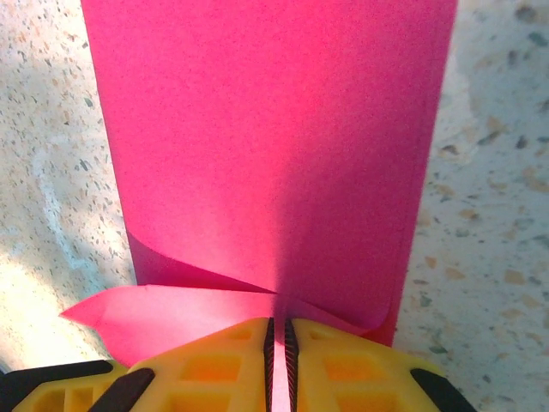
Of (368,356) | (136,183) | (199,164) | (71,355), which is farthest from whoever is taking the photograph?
(71,355)

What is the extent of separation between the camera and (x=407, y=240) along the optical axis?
6.6 centimetres

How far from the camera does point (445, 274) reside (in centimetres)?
6.4

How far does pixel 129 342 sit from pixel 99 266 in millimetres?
36

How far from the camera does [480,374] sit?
67 mm

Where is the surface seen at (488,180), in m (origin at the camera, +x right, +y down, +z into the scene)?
(0.035, -0.005, 0.055)

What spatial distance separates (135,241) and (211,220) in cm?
4.5

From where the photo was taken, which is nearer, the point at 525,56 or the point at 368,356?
the point at 525,56

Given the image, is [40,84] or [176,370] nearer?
[176,370]

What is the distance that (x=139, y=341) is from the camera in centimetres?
14.3

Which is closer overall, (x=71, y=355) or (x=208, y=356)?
(x=208, y=356)

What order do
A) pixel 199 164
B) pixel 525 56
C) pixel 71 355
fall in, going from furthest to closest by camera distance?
1. pixel 71 355
2. pixel 199 164
3. pixel 525 56

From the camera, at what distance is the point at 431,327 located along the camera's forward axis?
70mm

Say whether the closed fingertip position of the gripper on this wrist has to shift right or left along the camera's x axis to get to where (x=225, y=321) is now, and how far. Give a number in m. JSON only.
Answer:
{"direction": "left", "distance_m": 0.018}

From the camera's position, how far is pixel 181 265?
0.11 meters

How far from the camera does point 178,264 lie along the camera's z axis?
113 millimetres

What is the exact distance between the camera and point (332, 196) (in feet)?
0.23

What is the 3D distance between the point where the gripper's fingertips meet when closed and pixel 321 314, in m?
0.01

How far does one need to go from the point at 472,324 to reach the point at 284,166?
4.9 cm

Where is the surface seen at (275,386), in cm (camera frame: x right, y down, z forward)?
(0.0, 5.6, 10.5)

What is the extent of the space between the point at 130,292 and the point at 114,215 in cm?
3.4

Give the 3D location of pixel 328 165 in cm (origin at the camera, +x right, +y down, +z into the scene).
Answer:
(1.1, -0.9, 6.9)

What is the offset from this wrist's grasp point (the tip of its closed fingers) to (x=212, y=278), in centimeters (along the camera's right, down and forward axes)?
(-2.1, -1.3, 1.1)

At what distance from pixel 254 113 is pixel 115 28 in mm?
50

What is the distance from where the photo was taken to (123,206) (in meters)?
0.12

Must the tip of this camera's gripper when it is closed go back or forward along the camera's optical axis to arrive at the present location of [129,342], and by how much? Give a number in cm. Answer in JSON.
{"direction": "forward", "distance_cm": 5.4}

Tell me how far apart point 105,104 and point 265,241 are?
0.07 m
